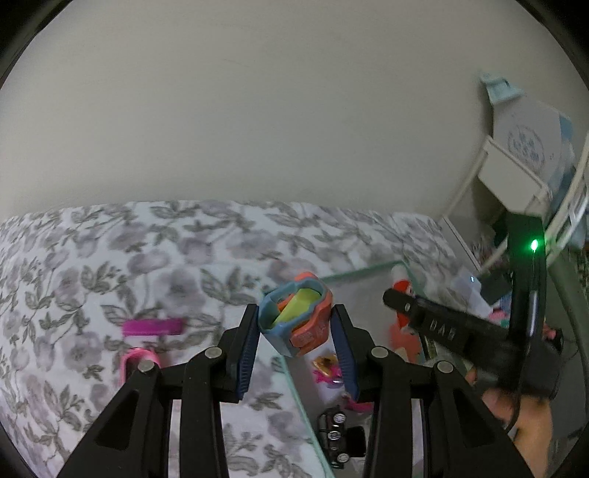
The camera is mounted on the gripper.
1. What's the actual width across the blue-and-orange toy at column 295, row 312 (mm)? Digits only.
39
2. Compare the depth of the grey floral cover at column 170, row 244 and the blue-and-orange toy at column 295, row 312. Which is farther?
grey floral cover
